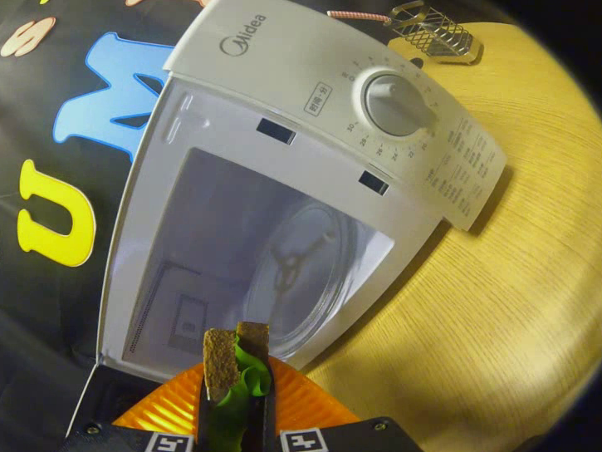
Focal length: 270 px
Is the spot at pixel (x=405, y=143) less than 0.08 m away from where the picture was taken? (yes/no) No
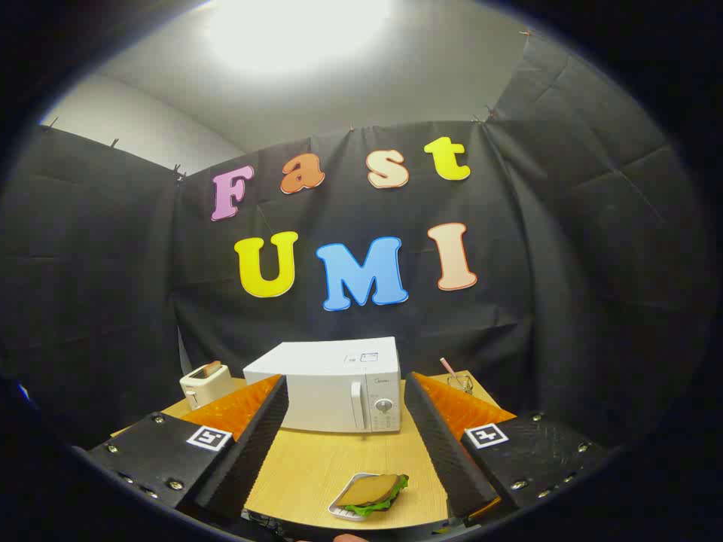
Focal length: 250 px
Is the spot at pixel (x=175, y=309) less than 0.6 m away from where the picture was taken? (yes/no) No
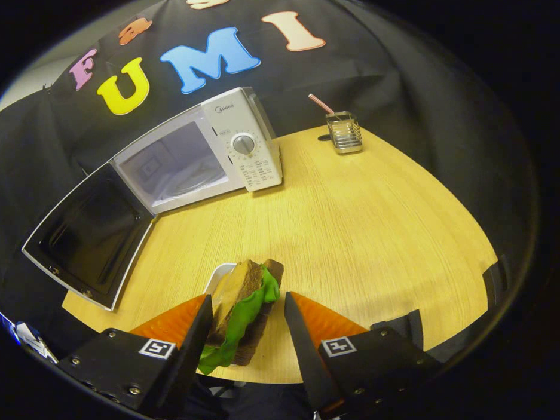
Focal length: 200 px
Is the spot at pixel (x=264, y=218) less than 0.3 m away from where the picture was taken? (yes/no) No
